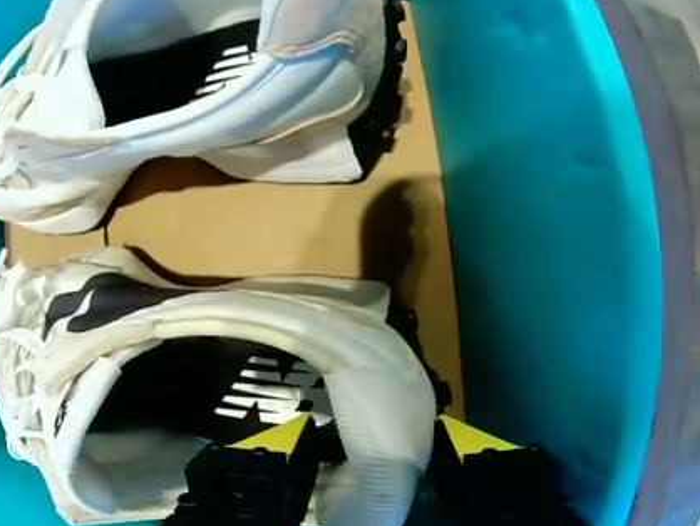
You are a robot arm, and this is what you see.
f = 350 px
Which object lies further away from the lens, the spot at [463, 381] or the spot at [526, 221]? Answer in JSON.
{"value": "spot at [463, 381]"}
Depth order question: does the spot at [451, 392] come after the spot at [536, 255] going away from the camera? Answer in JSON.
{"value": true}
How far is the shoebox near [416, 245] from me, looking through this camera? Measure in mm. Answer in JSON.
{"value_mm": 180}
